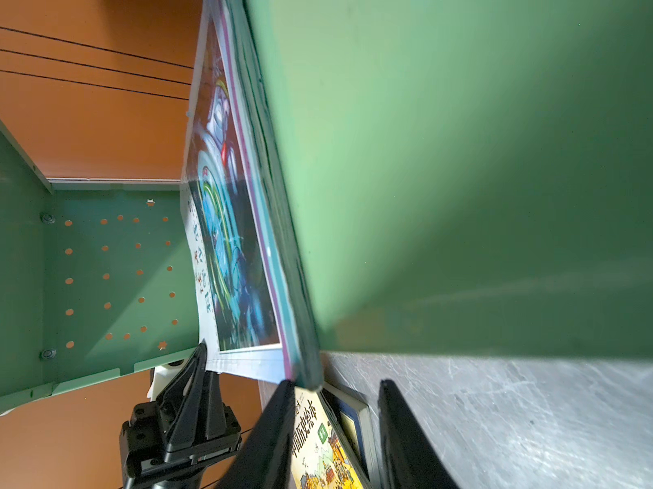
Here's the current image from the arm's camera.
Can you estimate how far the surface at (33, 144) is from the surface at (423, 367) in metres?
0.743
Distance of the thin light-blue book located at (233, 254) from camera < 0.4m? Answer yes or no.
yes
How far is the surface at (243, 147) located from the thin light-blue book located at (233, 254) in metres?
0.067
Depth of the surface at (93, 207) from the viewer in metres?
0.323
Estimate the camera's range to the surface at (117, 425). [metres]
0.633
Estimate the distance between the camera and the surface at (184, 263). [metres]
0.348
